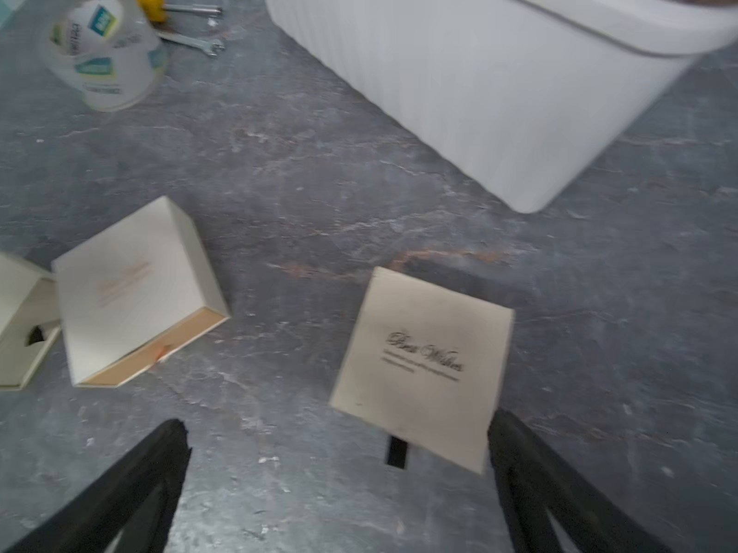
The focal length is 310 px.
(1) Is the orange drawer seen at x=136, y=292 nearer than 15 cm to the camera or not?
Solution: no
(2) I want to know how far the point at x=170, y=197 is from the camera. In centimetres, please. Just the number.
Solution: 25.4
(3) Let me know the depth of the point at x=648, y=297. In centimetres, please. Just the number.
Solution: 21.6
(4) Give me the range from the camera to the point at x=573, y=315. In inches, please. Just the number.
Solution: 8.4
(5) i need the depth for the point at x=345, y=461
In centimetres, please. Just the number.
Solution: 19.1
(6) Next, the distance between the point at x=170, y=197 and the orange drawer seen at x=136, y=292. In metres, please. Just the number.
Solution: 0.100
